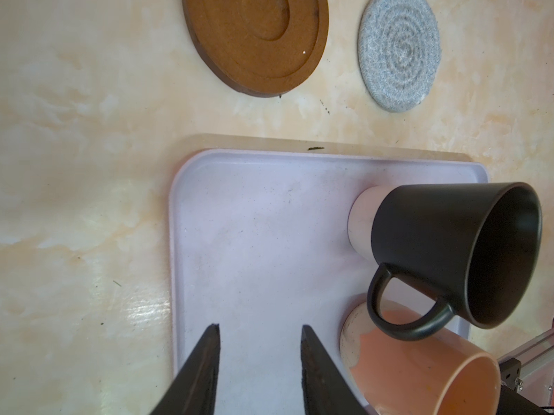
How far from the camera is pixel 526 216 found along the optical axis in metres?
0.175

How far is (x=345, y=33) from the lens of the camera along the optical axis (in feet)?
0.678

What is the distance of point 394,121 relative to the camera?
247mm

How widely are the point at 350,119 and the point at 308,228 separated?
4.02 inches

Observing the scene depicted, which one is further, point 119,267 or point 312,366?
point 119,267

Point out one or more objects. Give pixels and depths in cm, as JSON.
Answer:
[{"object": "matt black mug", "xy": [437, 233], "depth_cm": 15.9}, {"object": "glossy marbled tabletop", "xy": [38, 179], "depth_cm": 12.4}, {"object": "crocheted coaster", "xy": [399, 52], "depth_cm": 22.8}, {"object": "matt tray", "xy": [256, 251], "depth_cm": 19.2}]

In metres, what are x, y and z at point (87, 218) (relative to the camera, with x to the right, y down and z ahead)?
(-0.119, 0.007, 0.138)

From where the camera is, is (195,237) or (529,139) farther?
(529,139)

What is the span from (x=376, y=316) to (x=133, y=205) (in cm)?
18.8

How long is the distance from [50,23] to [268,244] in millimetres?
187

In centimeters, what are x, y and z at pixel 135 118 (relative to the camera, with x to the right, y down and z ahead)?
(-9.1, -5.3, 14.2)

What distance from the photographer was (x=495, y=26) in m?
0.303

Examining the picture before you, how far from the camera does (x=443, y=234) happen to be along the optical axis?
0.509 ft

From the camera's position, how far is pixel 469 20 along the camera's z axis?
27.9cm

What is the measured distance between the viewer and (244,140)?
0.177 meters

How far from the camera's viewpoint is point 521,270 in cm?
18.2

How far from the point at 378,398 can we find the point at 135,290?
0.664 ft

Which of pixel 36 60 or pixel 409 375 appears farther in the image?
pixel 409 375
